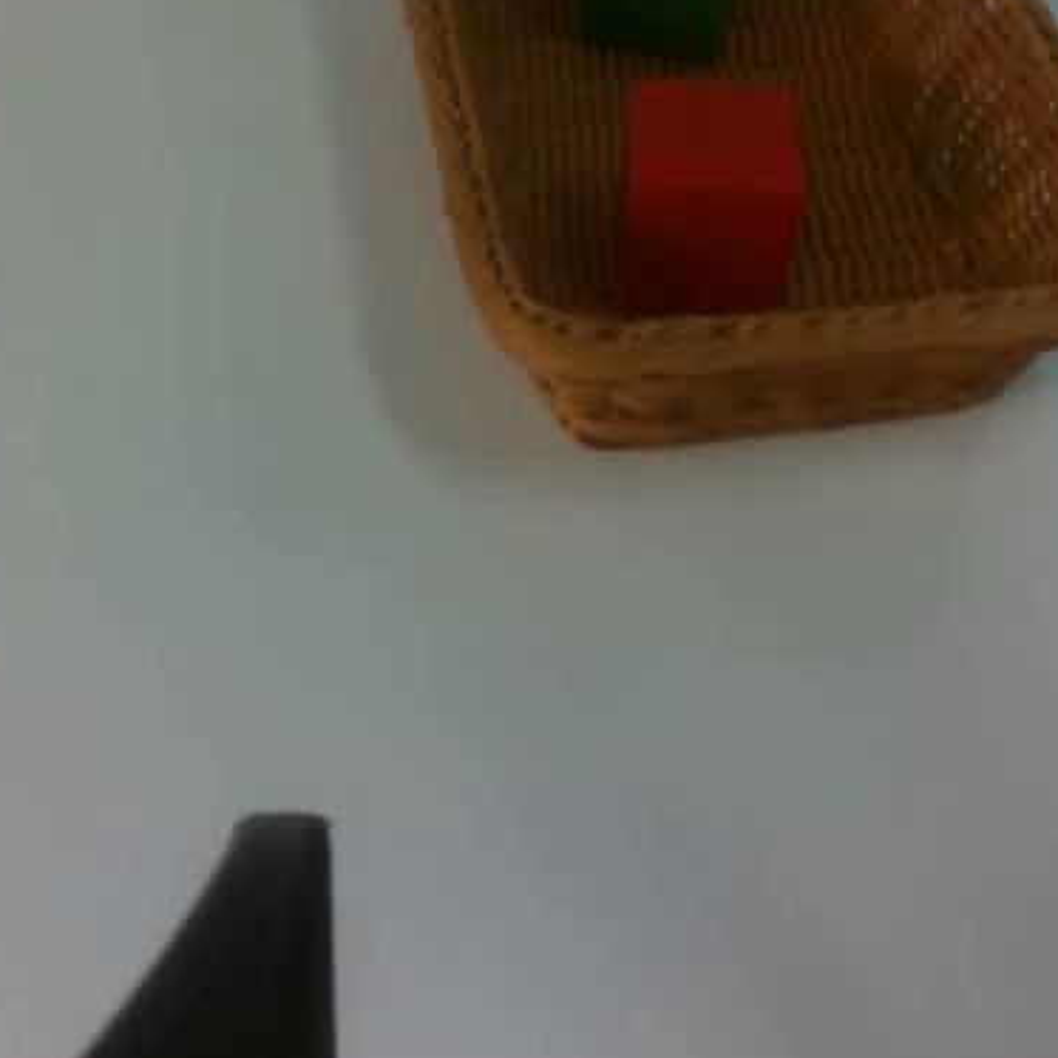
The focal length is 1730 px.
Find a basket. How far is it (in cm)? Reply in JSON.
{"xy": [795, 347], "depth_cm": 45.3}
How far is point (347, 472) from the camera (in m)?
0.506
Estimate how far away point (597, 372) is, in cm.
45.3
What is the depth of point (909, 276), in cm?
54.2
